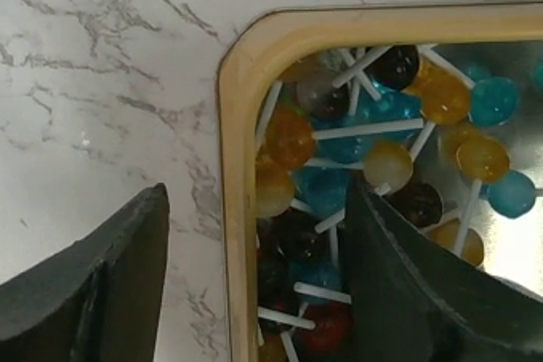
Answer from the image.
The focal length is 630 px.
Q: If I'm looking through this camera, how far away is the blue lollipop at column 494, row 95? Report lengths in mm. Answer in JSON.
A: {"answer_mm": 175}
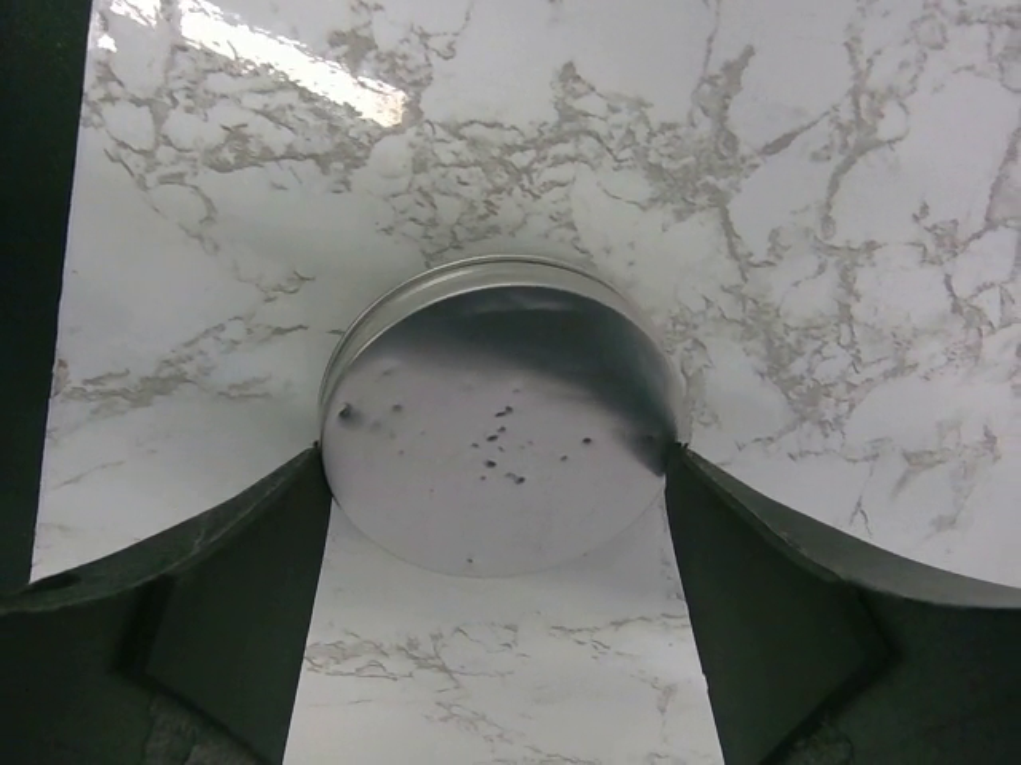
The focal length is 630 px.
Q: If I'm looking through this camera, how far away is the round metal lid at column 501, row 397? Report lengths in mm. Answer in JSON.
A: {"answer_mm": 133}
